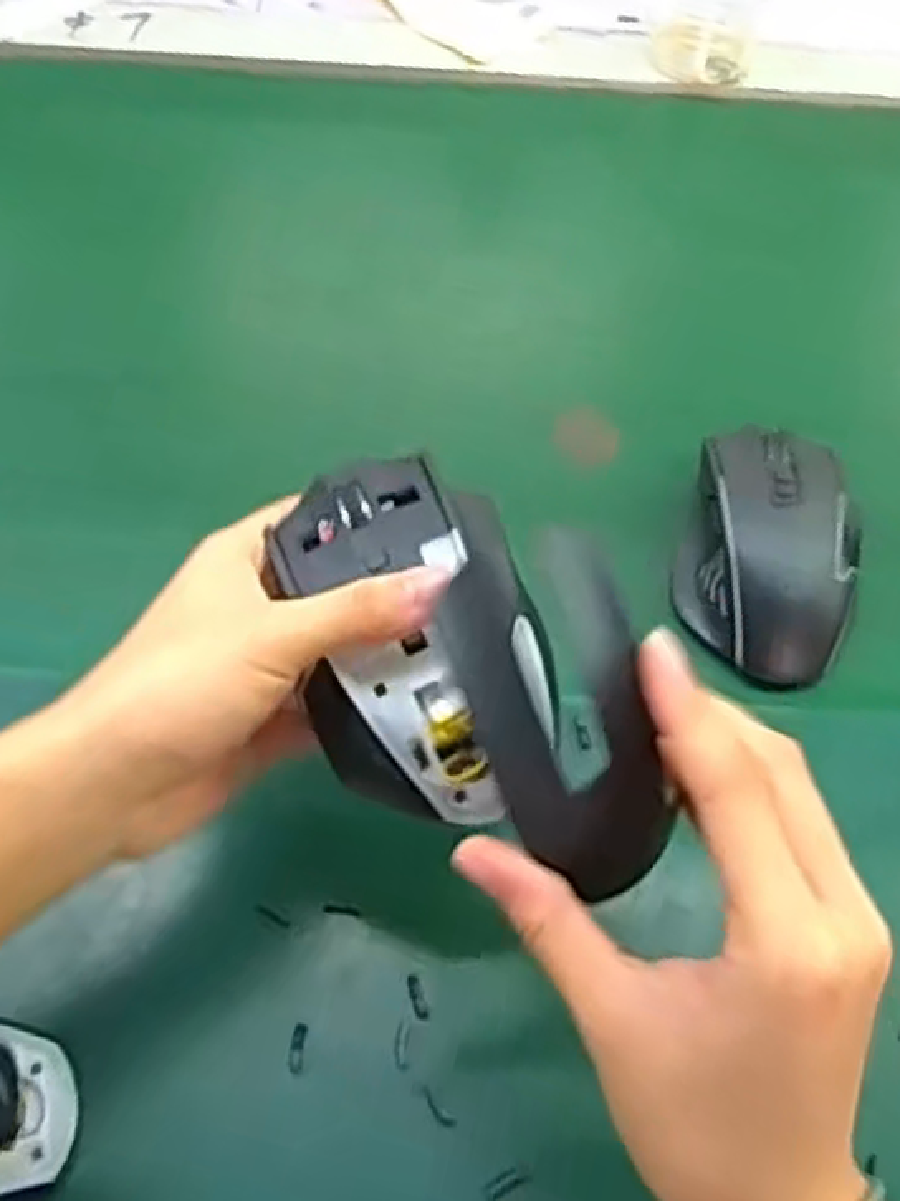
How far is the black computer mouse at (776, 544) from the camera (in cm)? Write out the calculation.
Opposite edges: (765, 428), (765, 691)
Physical size: about 11.1 cm
Size in the image = 691 - 428 = 263 px
Focal length: about 1170 px
Depth = focal length * physical size / size in the image = 1170 * 11.1 / 263 = 49.4 cm
